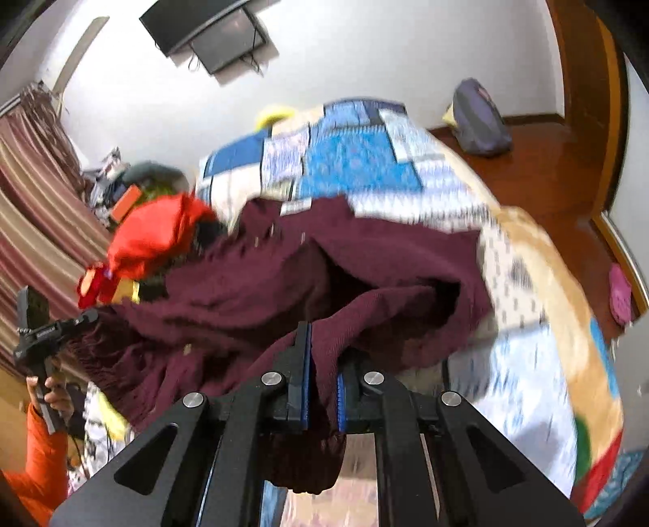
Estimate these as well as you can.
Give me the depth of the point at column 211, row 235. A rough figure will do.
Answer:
55cm
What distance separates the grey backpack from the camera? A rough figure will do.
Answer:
94cm
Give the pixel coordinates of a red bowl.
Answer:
no red bowl in view
